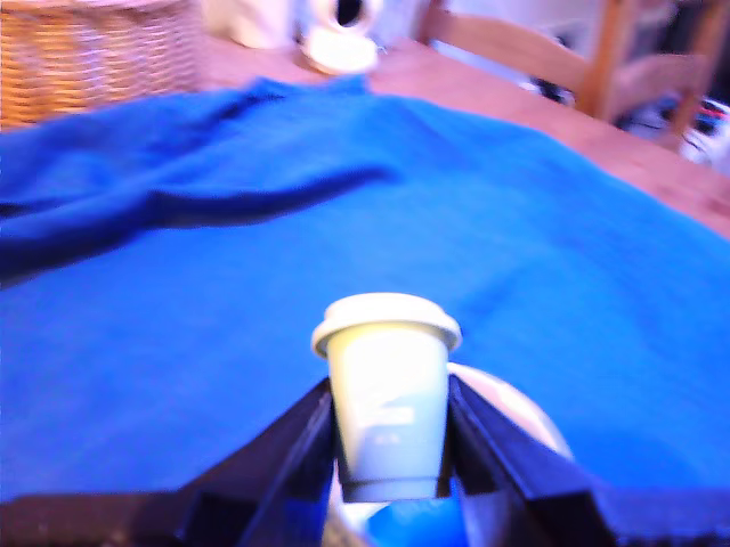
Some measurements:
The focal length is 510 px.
depth of the point at [521, 296]: 35.0 cm
distant one of the point at [510, 97], the point at [552, 280]: the point at [510, 97]
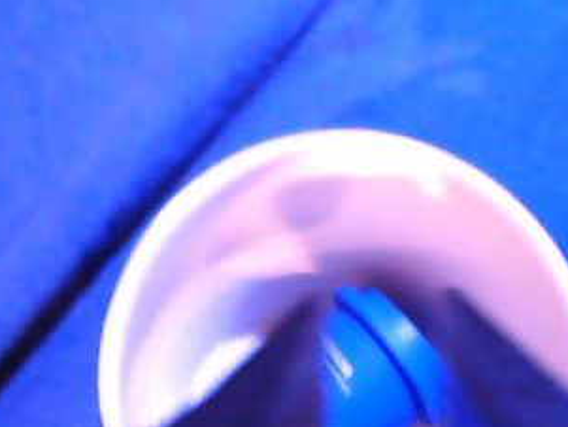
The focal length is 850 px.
depth of the point at [499, 21]: 25.8 cm
distant one of the point at [468, 324], the point at [370, 172]: the point at [370, 172]
